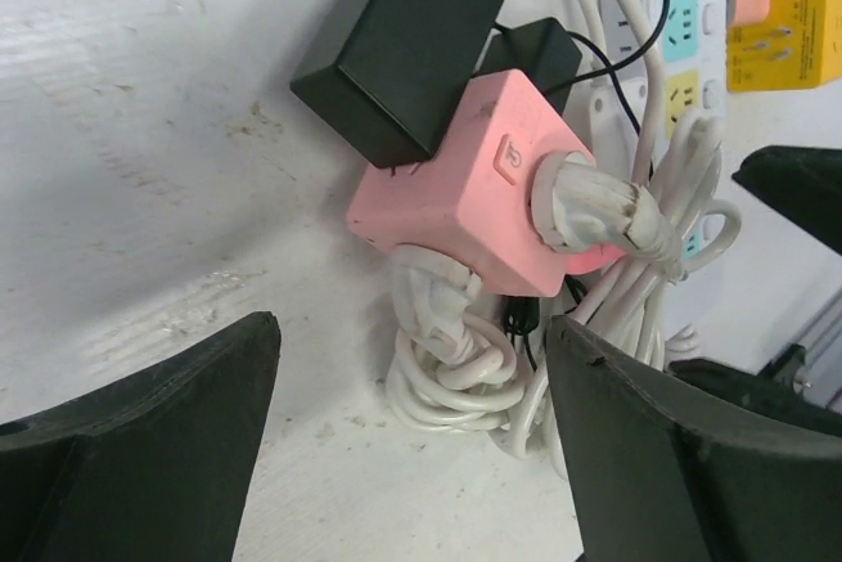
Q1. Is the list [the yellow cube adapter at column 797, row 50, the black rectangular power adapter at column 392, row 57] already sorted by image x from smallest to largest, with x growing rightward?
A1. no

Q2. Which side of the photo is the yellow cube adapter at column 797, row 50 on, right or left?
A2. right

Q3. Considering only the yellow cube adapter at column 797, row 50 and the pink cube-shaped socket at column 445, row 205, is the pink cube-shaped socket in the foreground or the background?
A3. the foreground

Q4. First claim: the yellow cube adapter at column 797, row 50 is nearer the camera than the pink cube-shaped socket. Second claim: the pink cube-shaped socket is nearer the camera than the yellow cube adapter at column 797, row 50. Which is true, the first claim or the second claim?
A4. the second claim

